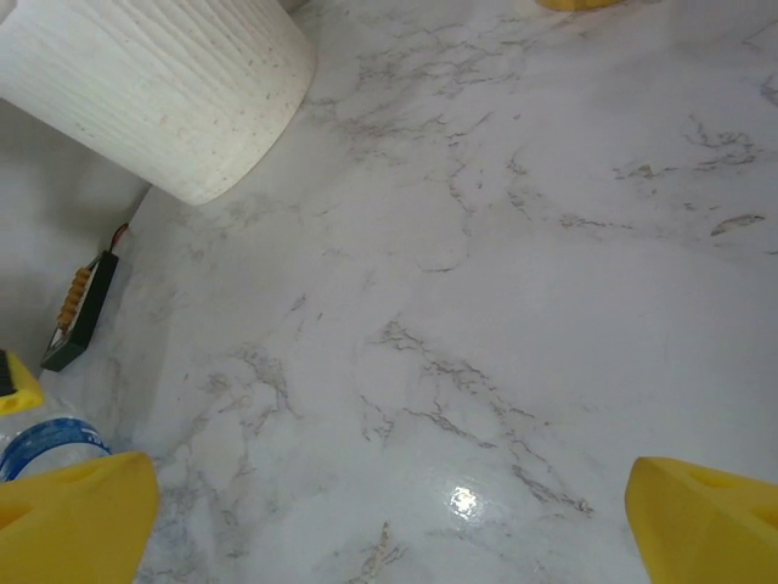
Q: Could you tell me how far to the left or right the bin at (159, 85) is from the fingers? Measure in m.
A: left: 0.188
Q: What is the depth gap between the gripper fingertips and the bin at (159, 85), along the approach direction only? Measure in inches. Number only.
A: 13.5
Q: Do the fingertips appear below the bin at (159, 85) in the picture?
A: yes
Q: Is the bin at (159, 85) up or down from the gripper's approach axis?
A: up
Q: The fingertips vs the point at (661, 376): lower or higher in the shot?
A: lower
